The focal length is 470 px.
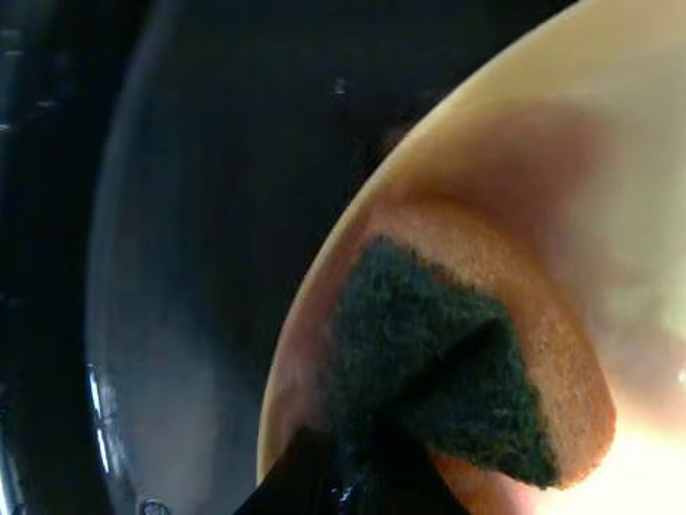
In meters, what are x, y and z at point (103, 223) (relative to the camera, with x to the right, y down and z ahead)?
(-0.047, -0.007, 0.092)

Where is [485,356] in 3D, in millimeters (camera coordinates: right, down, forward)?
(26, 18, 85)

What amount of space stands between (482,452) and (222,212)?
6.6cm

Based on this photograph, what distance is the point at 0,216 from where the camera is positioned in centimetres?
9.3

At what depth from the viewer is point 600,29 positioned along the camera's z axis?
0.260 feet

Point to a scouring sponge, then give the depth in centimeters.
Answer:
(443, 374), 8.7 centimeters

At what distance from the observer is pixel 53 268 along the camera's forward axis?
0.094 meters

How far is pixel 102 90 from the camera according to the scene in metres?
0.087

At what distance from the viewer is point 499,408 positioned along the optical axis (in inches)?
3.32

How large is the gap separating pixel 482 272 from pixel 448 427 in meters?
0.029

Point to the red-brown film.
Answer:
(520, 158)

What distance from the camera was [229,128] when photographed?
0.280 feet

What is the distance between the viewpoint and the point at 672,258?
88mm

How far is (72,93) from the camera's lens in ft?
0.289

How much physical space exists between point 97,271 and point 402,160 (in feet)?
0.208

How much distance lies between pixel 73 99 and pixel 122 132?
0.011m
